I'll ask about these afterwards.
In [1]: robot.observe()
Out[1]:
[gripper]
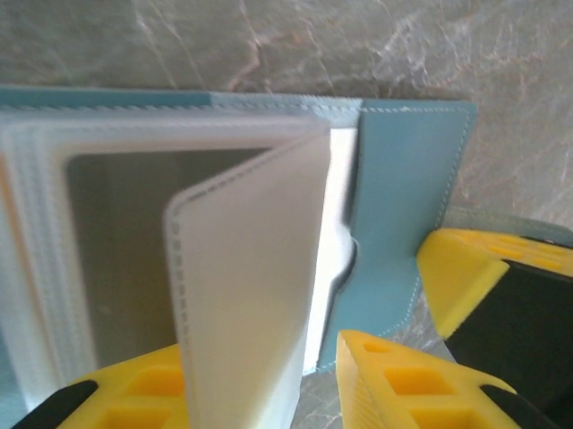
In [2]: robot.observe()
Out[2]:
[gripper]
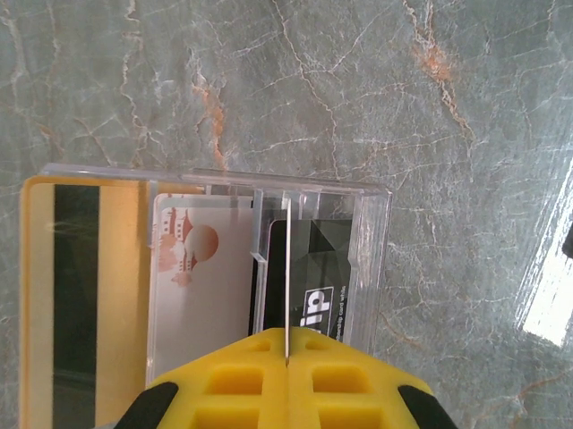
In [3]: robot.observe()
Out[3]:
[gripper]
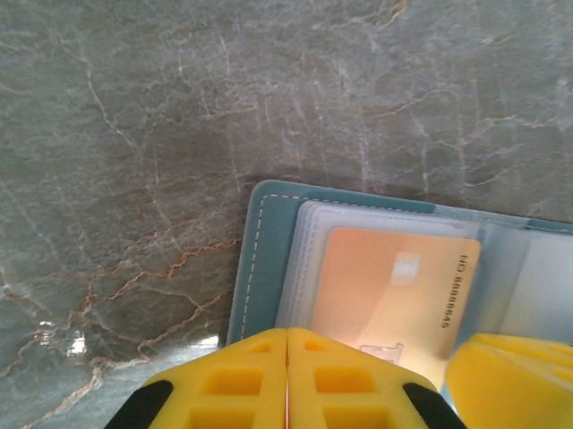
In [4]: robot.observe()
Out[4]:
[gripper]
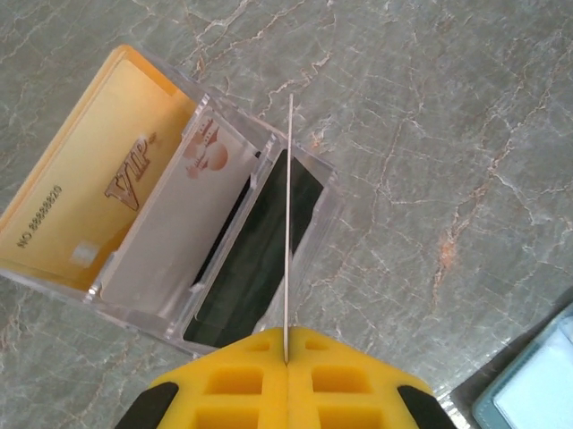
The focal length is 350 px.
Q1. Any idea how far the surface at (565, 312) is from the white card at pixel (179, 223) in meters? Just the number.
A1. 0.229

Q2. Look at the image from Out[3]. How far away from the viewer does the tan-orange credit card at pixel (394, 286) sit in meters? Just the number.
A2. 0.103

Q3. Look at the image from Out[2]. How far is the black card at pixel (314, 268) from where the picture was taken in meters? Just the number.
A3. 0.134

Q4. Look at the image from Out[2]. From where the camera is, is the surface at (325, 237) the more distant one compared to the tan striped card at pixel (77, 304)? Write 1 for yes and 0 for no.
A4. 1

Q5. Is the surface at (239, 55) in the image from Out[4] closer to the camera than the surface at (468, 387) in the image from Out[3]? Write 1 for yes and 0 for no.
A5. 0

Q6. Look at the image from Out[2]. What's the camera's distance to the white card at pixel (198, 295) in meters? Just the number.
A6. 0.121

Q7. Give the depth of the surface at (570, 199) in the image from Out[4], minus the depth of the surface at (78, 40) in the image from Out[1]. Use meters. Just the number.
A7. 0.158

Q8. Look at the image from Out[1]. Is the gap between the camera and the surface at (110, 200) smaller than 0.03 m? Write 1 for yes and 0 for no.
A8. 0

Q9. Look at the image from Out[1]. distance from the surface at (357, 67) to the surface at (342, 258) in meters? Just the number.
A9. 0.064

